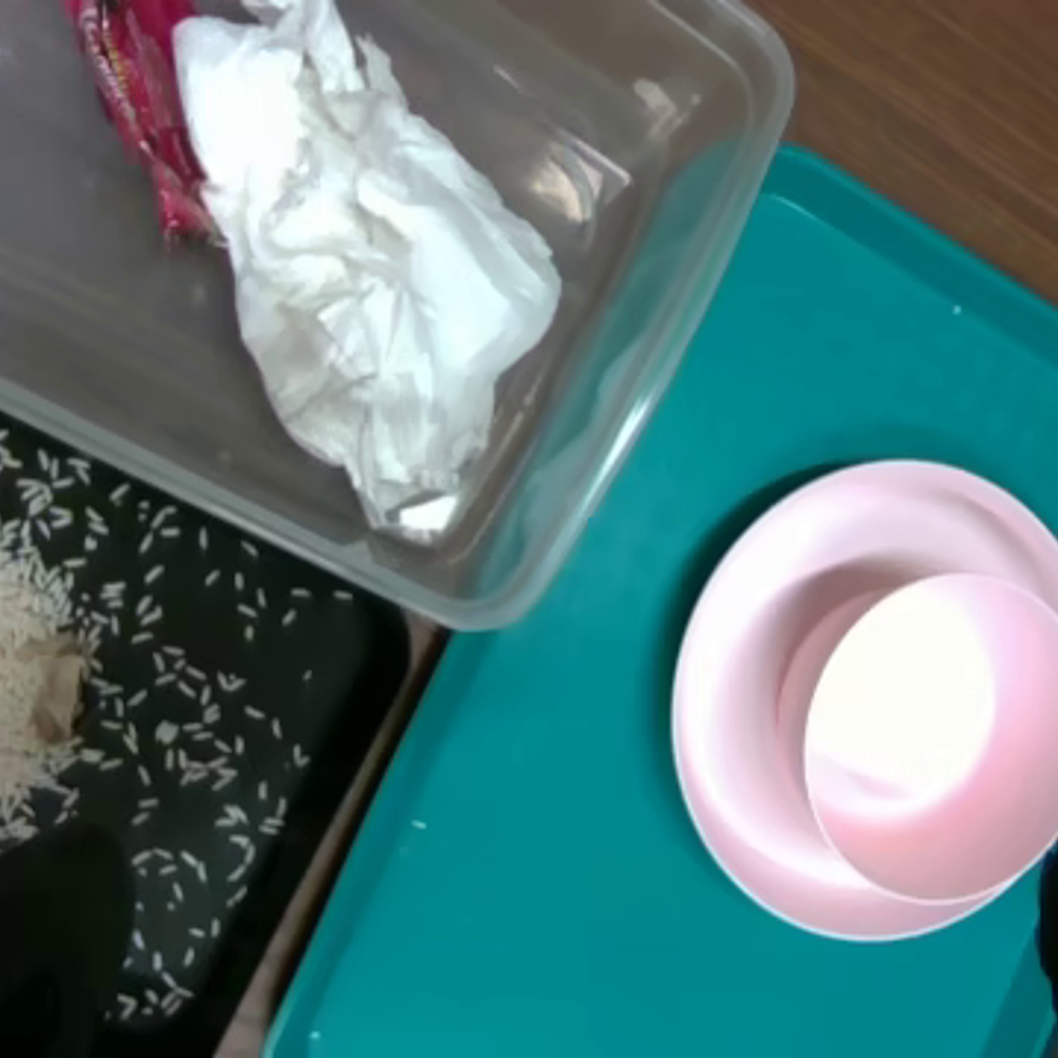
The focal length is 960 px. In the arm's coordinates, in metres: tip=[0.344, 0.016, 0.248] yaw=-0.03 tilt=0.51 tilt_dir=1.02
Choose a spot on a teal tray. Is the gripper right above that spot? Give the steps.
Teal tray: pixel (539, 927)
Going straight down, the gripper lands at: (397, 611)
Gap right in the picture: about 0.054 m
Gap up in the picture: about -0.121 m
Picture right, in the arm's axes = (cos(yaw), sin(yaw)) = (cos(-0.03), sin(-0.03)) = (1.000, -0.030)
Picture up, in the arm's axes = (-sin(yaw), cos(yaw)) = (0.030, 1.000)
Move = gap right * picture right + gap up * picture up = 0.054 * (1.000, -0.030) + (-0.121) * (0.030, 1.000) = (0.050, -0.123) m
New position = tip + move = (0.344, 0.016) + (0.050, -0.123) = (0.394, -0.107) m
Length of the move = sqrt(0.050^2 + (-0.123)^2) = 0.133 m
Lined up (within 0.02 m)? 0.133 >= 0.02, so no
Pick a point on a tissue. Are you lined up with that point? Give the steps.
Tissue: pixel (395, 274)
Going straight down, the gripper lands at: (397, 611)
Gap right in the picture: about -0.004 m
Gap up in the picture: about 0.109 m
Picture right, in the arm's axes = (cos(yaw), sin(yaw)) = (cos(-0.03), sin(-0.03)) = (1.000, -0.030)
Picture up, in the arm's axes = (-sin(yaw), cos(yaw)) = (0.030, 1.000)
Move = gap right * picture right + gap up * picture up = -0.004 * (1.000, -0.030) + 0.109 * (0.030, 1.000) = (-0.001, 0.109) m
New position = tip + move = (0.344, 0.016) + (-0.001, 0.109) = (0.343, 0.125) m
Length of the move = sqrt((-0.001)^2 + 0.109^2) = 0.109 m
Lined up (within 0.02 m)? 0.109 >= 0.02, so no
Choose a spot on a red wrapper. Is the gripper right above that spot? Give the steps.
Red wrapper: pixel (154, 130)
Going straight down, the gripper lands at: (397, 611)
Gap right in the picture: about -0.074 m
Gap up in the picture: about 0.146 m
Picture right, in the arm's axes = (cos(yaw), sin(yaw)) = (cos(-0.03), sin(-0.03)) = (1.000, -0.030)
Picture up, in the arm's axes = (-sin(yaw), cos(yaw)) = (0.030, 1.000)
Move = gap right * picture right + gap up * picture up = -0.074 * (1.000, -0.030) + 0.146 * (0.030, 1.000) = (-0.070, 0.148) m
New position = tip + move = (0.344, 0.016) + (-0.070, 0.148) = (0.274, 0.164) m
Length of the move = sqrt((-0.070)^2 + 0.148^2) = 0.164 m
Lined up (within 0.02 m)? 0.164 >= 0.02, so no
